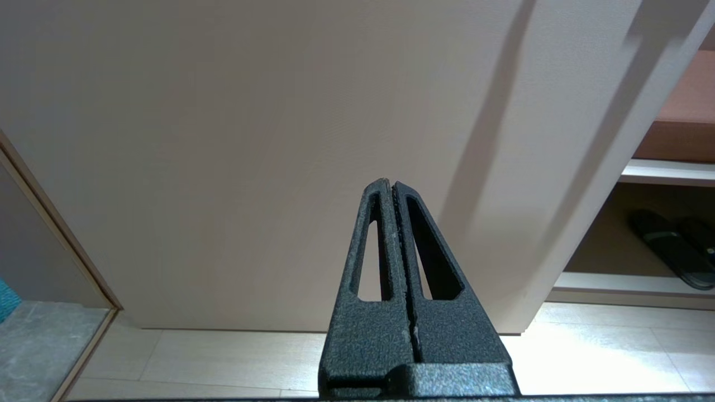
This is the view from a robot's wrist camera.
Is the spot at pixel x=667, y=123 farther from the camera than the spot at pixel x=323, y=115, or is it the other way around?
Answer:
spot at pixel x=667, y=123
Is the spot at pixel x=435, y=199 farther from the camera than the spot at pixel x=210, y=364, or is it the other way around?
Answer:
spot at pixel x=210, y=364
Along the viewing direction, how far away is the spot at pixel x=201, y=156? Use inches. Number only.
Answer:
21.8
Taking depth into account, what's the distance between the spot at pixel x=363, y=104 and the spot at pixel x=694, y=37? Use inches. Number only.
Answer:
16.5
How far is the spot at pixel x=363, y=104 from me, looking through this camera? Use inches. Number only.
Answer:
19.8
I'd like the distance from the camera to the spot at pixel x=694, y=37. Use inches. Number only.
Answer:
17.8
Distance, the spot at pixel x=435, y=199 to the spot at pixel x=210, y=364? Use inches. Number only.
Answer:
24.4
